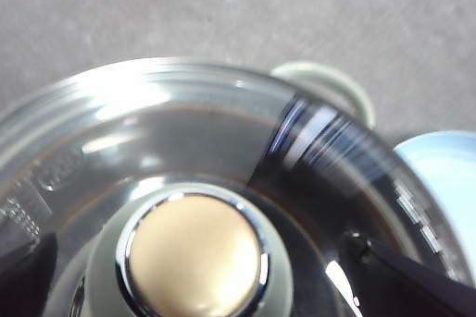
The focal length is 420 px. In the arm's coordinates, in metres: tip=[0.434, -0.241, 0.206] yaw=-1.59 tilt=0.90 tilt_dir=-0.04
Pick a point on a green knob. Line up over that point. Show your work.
Green knob: pixel (192, 273)
Going straight down, the gripper lands at: (200, 244)
Error right in the picture ≈ -0.003 m
Error up in the picture ≈ -0.009 m
Picture right, in the arm's axes = (cos(yaw), sin(yaw)) = (cos(-1.59), sin(-1.59)) = (-0.019, -1.000)
Picture up, in the arm's axes = (-sin(yaw), cos(yaw)) = (1.000, -0.019)
Move = error right × picture right + error up × picture up = -0.003 × (-0.019, -1.000) + (-0.009) × (1.000, -0.019) = (-0.009, 0.003) m
Goal = tip + move = (0.434, -0.241) + (-0.009, 0.003) = (0.425, -0.238) m
Length of the move = √((-0.009)² + 0.003²) = 0.009 m
Lined up before moving (within 0.02 m)? 0.009 < 0.02, so yes
